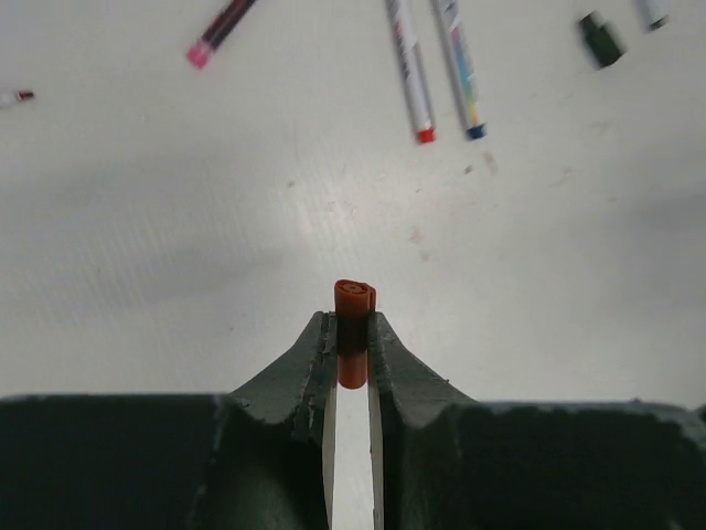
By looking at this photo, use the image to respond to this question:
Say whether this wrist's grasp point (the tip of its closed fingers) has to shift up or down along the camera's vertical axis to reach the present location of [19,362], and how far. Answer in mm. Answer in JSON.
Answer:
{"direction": "down", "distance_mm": 31}

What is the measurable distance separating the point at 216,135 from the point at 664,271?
0.324 metres

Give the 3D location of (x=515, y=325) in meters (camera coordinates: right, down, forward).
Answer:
(0.110, 0.038, 0.293)

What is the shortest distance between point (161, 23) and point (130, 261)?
12.4 cm

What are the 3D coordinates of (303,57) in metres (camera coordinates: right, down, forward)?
(-0.028, -0.117, 0.239)

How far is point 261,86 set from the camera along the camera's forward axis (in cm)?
23.5

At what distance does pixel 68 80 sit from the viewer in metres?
0.214

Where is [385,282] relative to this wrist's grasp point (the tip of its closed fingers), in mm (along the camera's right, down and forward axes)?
(20, -10, 117)

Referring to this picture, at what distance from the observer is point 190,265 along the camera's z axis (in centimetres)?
23.8

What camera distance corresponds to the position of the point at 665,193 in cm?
30.8

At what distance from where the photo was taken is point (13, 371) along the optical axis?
0.225 meters

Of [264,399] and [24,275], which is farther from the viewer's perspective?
[24,275]

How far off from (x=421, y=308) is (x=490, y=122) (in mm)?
124

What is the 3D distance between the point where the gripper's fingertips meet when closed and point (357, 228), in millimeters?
117

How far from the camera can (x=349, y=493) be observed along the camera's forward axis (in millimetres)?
280

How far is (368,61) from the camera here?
247mm

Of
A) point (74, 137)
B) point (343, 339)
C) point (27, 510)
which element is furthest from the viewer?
point (74, 137)

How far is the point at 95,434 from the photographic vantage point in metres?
0.032

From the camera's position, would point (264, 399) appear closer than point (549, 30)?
Yes

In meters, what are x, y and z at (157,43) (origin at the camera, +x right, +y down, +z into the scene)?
(-0.101, -0.116, 0.221)

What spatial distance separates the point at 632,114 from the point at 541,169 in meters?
0.081

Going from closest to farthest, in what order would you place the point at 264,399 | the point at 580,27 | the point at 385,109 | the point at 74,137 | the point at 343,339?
1. the point at 264,399
2. the point at 343,339
3. the point at 74,137
4. the point at 385,109
5. the point at 580,27

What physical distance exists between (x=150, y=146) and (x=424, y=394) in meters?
0.209

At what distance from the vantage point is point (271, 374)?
90mm

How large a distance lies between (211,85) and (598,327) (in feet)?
0.982

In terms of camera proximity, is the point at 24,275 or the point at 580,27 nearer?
the point at 24,275

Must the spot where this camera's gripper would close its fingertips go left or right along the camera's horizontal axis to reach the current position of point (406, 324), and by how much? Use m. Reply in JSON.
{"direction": "right", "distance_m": 0.033}
